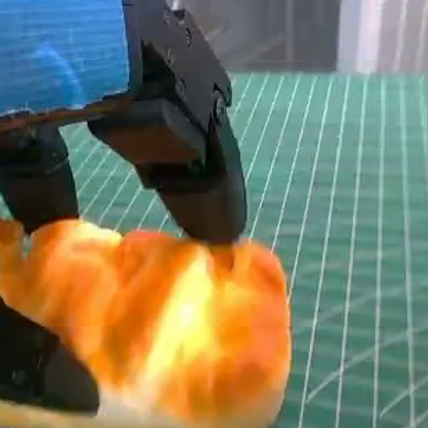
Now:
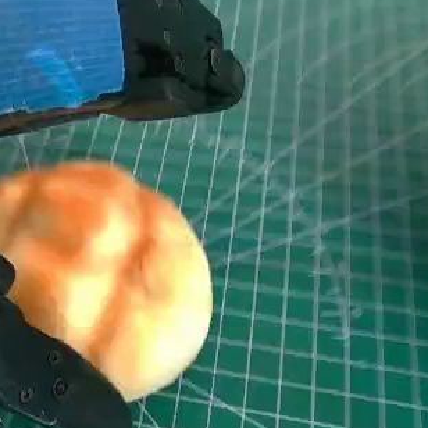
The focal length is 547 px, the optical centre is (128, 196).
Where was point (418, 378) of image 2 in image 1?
out of view
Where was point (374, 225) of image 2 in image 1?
out of view
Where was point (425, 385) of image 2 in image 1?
out of view
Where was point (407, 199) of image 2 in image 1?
out of view
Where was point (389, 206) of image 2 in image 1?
out of view
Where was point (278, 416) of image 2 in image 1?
out of view
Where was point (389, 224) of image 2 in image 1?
out of view
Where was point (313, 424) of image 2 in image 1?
out of view
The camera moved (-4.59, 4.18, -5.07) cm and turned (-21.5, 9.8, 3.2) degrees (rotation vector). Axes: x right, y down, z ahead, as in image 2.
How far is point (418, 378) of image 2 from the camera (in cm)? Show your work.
Same point in image 1: out of view, so can't triangulate
Estimated depth ≈ 15.6 cm
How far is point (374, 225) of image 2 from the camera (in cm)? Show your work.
Same point in image 1: out of view, so can't triangulate
Estimated depth ≈ 18.4 cm
